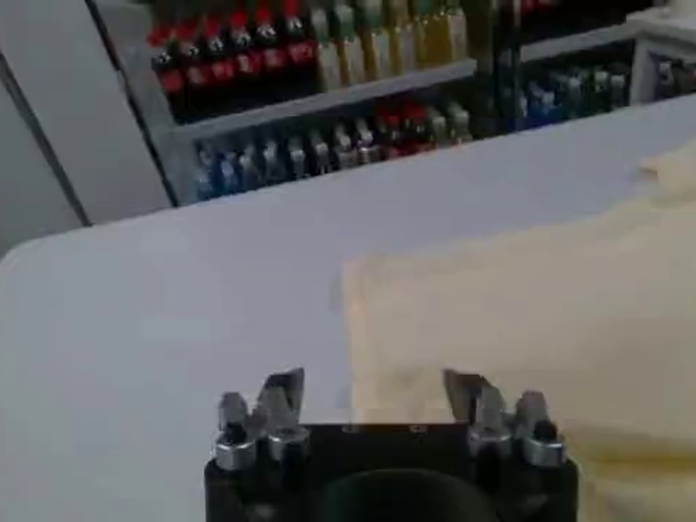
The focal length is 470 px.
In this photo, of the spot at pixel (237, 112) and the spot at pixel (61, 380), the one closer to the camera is the spot at pixel (61, 380).
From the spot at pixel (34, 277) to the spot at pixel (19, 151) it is 1.67 metres.
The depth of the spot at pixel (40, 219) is 2.02 metres.
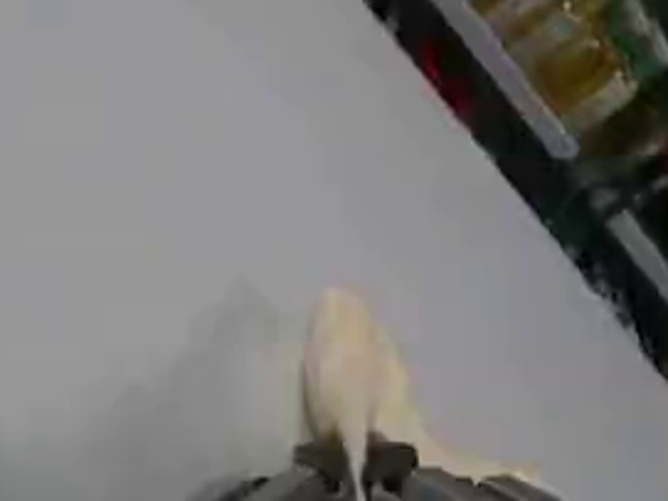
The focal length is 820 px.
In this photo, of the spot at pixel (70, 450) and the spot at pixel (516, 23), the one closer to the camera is the spot at pixel (70, 450).
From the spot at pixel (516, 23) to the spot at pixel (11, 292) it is 1.21 metres.
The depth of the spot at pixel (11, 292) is 0.19 metres.
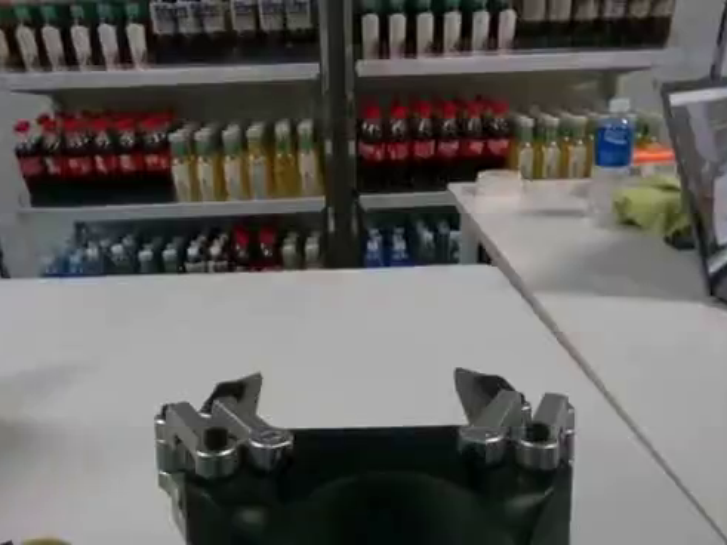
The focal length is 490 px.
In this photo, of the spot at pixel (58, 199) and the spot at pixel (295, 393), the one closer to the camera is the spot at pixel (295, 393).
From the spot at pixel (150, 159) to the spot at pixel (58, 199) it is 0.30 metres.
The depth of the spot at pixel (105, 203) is 1.37 metres.
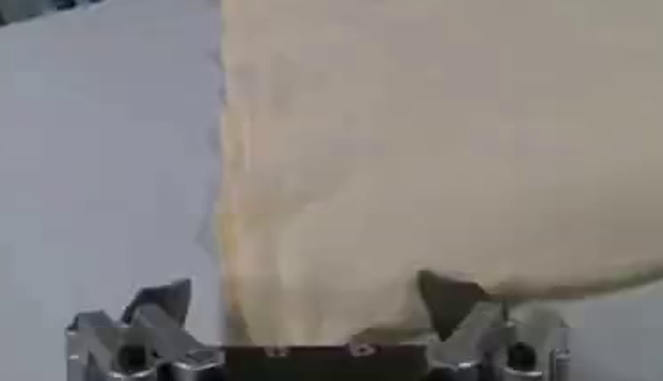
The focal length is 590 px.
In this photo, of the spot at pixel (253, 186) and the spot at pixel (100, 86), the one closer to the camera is the spot at pixel (253, 186).
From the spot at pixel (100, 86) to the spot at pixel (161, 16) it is 0.11 metres.
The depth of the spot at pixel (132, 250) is 0.28 metres.
